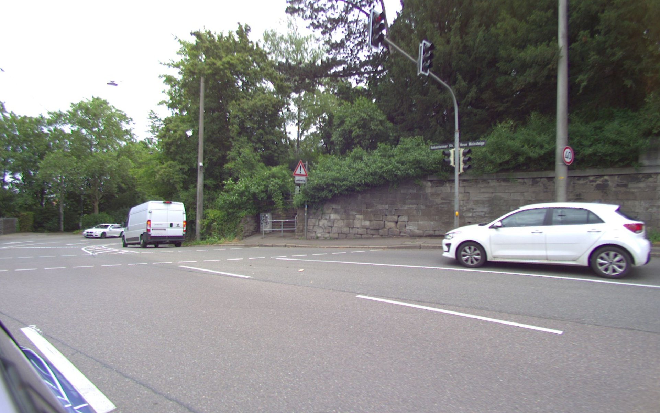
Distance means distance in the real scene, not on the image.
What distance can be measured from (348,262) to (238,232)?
10.7 m

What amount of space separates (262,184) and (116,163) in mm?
39055

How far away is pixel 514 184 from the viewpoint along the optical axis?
12820 millimetres

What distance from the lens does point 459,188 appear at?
12.8 meters

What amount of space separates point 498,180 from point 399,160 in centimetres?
377

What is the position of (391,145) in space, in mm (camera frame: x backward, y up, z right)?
(-16363, 2753, 3191)

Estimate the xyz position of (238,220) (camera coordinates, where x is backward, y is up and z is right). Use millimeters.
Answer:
(-19109, -798, -4799)

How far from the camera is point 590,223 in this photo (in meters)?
6.79

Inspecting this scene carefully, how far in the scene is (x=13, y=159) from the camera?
41278 millimetres

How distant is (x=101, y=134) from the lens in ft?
151

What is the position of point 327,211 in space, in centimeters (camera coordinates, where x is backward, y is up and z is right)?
(-1578, -26, 14)

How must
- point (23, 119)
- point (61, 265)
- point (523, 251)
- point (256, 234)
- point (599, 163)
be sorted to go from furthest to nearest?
1. point (23, 119)
2. point (256, 234)
3. point (599, 163)
4. point (61, 265)
5. point (523, 251)

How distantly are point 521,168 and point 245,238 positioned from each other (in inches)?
542

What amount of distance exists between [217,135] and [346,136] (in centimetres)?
1202

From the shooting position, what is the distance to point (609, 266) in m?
6.61

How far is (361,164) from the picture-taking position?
49.7ft

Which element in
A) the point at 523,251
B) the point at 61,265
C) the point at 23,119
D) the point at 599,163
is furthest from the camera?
the point at 23,119

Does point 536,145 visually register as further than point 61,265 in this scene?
Yes

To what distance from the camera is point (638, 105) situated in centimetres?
1239

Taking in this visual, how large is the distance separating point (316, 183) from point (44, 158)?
44.7 metres

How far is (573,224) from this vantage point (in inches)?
285

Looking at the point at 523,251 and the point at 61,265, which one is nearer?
the point at 523,251

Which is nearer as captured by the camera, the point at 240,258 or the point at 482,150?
the point at 240,258
